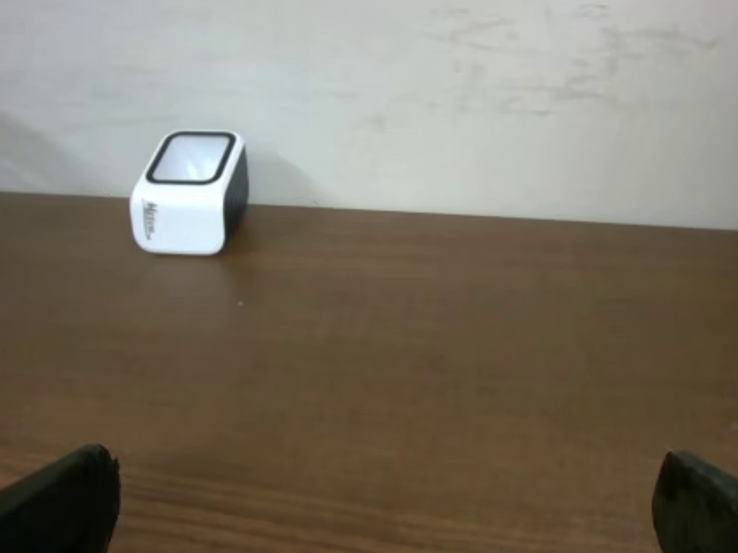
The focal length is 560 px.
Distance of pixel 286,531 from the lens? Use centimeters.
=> Its depth is about 28.0 centimeters.
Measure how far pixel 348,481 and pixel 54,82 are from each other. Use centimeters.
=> Roughly 57.0 centimeters.
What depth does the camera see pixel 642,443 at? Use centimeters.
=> Around 32.5 centimeters.
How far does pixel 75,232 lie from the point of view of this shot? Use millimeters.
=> 595 millimeters from the camera.
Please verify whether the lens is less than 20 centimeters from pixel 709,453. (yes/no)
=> no
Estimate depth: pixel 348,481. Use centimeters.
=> Looks like 30.7 centimeters.
